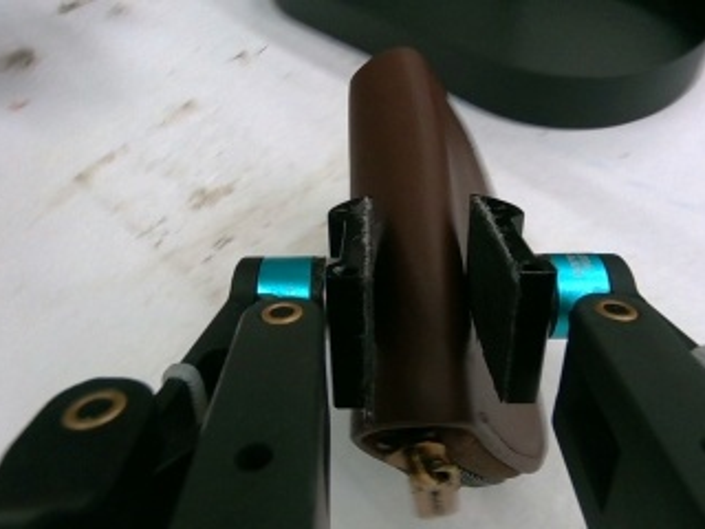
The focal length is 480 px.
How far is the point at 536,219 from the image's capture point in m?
0.198

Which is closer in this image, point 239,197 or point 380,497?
point 380,497

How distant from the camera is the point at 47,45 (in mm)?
341

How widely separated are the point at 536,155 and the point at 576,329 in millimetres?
165

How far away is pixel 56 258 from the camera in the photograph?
225mm

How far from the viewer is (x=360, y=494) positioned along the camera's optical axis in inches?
5.87

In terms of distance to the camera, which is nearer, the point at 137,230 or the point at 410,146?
the point at 410,146

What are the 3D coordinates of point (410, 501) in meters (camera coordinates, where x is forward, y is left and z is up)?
(0.146, -0.018, -0.073)

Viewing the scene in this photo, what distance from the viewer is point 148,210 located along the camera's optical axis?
0.769ft

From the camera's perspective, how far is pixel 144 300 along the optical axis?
0.204 metres

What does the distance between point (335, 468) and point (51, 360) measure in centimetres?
12.3

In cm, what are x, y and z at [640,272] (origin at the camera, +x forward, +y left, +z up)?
(17.7, -11.1, -0.3)

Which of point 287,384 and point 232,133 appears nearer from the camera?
point 287,384

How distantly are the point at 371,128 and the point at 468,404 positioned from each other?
0.081 m

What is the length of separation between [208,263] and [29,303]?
78mm

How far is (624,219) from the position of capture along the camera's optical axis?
19.1 centimetres

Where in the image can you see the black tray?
[534, 67]

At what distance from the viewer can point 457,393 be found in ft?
0.307
